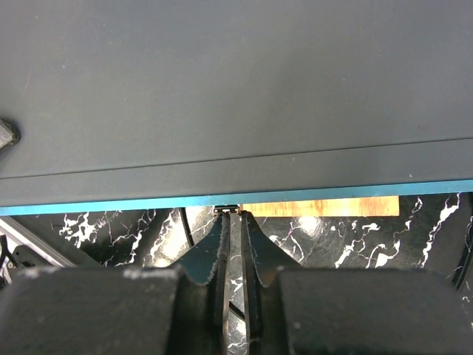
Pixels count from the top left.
Prompt: Someone sees this photo directly on a screen. Which half, left or right, should they look at to find the part of the wooden board at (366,206)?
Response: right

Prompt: If the gripper and the teal strip at (459,185) were listed in the camera's left-to-right order, would the teal strip at (459,185) come last?
Response: yes

